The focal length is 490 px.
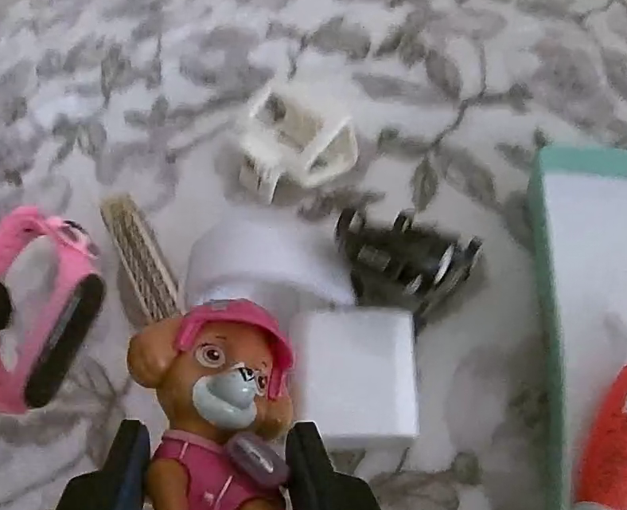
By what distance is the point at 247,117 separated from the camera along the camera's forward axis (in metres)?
0.22

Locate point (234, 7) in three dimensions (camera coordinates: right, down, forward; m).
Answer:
(-0.050, -0.185, 0.330)

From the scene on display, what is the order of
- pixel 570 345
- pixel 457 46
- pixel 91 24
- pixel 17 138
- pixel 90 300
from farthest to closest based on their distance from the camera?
pixel 91 24
pixel 17 138
pixel 457 46
pixel 570 345
pixel 90 300

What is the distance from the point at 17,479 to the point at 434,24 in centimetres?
33.6

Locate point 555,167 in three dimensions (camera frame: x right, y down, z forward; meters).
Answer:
(0.101, -0.037, 0.183)

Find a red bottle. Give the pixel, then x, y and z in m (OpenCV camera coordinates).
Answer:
(621, 437), at (0.102, 0.053, 0.127)

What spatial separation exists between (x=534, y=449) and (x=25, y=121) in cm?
34.3

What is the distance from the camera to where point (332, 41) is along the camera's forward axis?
0.28 metres

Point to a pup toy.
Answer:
[212,366]

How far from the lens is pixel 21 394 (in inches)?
4.93

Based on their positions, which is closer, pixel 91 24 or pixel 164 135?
pixel 164 135

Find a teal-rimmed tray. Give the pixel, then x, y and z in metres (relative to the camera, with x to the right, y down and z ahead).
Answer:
[550, 302], at (0.084, 0.014, 0.158)

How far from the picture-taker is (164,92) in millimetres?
282

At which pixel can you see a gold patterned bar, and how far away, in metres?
(140, 262), 0.189 metres

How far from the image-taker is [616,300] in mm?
171

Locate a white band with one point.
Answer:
(251, 254)

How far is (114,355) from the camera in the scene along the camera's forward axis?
18.9 cm

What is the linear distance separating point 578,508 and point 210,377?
0.410 feet

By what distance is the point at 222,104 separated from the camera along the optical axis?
265 millimetres

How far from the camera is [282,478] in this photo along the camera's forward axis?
10.0cm

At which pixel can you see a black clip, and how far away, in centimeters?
(403, 254), 13.0 centimeters

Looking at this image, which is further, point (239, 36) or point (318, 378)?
point (239, 36)

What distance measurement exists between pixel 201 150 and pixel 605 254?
7.89 inches
